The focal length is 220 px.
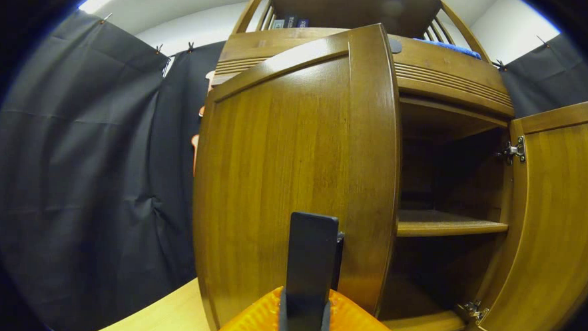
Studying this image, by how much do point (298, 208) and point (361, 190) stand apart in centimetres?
5.4

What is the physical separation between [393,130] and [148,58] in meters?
1.377

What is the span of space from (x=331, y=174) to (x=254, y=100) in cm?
13.9

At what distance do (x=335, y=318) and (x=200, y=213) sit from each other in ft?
0.856

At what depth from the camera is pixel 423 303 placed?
38.6 cm

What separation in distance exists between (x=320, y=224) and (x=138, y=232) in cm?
106.8

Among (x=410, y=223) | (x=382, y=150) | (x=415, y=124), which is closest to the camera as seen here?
(x=382, y=150)

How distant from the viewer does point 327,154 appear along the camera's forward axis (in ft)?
0.516

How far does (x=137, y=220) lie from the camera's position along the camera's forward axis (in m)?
0.792

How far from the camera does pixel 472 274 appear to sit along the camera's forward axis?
0.966 feet

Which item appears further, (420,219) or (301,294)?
(420,219)

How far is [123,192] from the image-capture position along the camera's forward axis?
75.8 centimetres

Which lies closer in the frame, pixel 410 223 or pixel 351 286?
pixel 351 286

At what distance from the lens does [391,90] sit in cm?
12.6

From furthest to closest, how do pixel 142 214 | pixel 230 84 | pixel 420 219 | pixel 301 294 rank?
pixel 142 214 → pixel 420 219 → pixel 230 84 → pixel 301 294

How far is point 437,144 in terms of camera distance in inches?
22.74

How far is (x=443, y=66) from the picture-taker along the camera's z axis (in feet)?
0.912

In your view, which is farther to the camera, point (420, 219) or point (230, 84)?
point (420, 219)

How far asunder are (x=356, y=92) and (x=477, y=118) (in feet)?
1.040

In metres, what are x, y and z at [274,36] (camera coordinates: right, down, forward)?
(-0.038, -0.274, 0.330)

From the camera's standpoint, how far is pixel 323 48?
0.561ft

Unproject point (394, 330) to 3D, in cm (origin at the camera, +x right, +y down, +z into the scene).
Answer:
(22.3, 41.1, 29.5)

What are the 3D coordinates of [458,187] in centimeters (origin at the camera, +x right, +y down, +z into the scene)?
(44.6, 5.5, 45.2)
